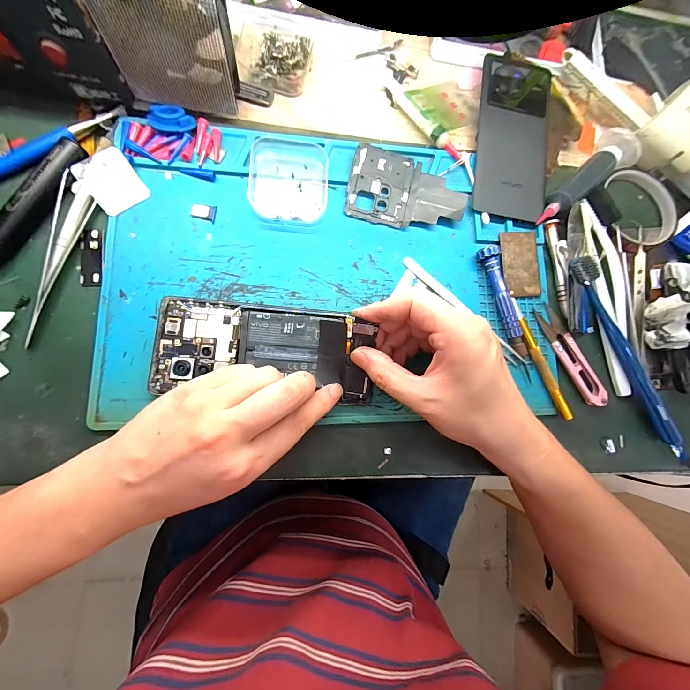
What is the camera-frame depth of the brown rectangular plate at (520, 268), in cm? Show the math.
Edge pixels: (516, 231), (524, 298)
Actual size across the view ≈ 6.2 cm
Size in the image = √((524 − 516)² + (298 − 231)²) = 67 px
Focal length ≈ 290 px
Depth = focal length × actual size ÷ size in the image = 290 × 6.2 ÷ 67 = 26.8 cm
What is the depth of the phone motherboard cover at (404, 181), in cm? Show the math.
Edge pixels: (348, 177), (465, 210)
Actual size across the view ≈ 10.8 cm
Size in the image = √((465 − 348)² + (210 − 177)²) = 122 px
Depth = focal length × actual size ÷ size in the image = 290 × 10.8 ÷ 122 = 25.7 cm
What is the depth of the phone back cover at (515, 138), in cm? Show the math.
Edge pixels: (517, 60), (507, 218)
Actual size across the view ≈ 15.1 cm
Size in the image = √((517 − 507)² + (218 − 60)²) = 158 px
Depth = focal length × actual size ÷ size in the image = 290 × 15.1 ÷ 158 = 27.7 cm
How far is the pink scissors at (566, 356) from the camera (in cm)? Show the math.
Edge pixels: (537, 311), (599, 407)
Actual size across the view ≈ 10.3 cm
Size in the image = √((599 − 537)² + (407 − 311)²) = 114 px
Depth = focal length × actual size ÷ size in the image = 290 × 10.3 ÷ 114 = 26.2 cm
